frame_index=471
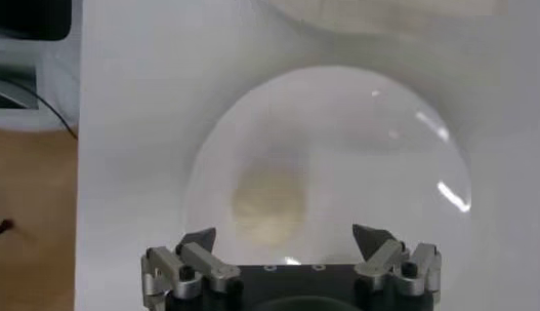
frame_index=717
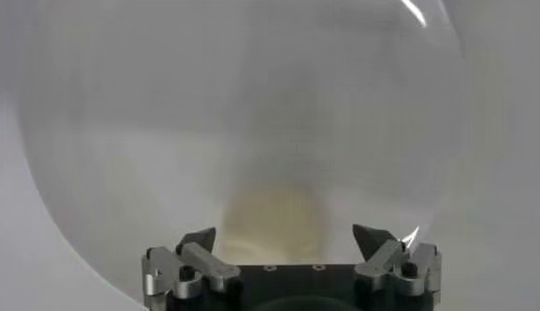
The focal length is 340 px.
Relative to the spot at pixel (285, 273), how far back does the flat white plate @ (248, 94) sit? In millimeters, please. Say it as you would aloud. ninety-three millimetres
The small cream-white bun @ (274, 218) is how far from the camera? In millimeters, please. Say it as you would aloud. two hundred sixty-six millimetres
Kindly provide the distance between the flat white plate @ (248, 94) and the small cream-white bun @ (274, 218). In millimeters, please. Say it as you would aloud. ninety-seven millimetres
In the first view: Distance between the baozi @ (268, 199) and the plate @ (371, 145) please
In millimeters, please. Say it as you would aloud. one hundred thirty millimetres
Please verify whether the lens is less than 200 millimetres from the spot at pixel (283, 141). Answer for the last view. no
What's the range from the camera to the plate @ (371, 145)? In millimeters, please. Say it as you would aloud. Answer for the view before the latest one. three hundred seventy-eight millimetres
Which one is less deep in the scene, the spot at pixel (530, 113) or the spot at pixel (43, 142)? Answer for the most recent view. the spot at pixel (43, 142)
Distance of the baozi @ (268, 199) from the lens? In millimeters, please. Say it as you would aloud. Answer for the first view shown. three hundred sixty-eight millimetres
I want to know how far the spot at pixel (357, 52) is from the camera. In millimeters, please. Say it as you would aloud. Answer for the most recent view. two hundred sixty millimetres
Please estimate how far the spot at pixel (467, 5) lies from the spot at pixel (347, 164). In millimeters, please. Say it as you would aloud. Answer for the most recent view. one hundred sixty-six millimetres
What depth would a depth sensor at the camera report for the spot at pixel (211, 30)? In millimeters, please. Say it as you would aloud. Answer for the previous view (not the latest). three hundred sixty-four millimetres
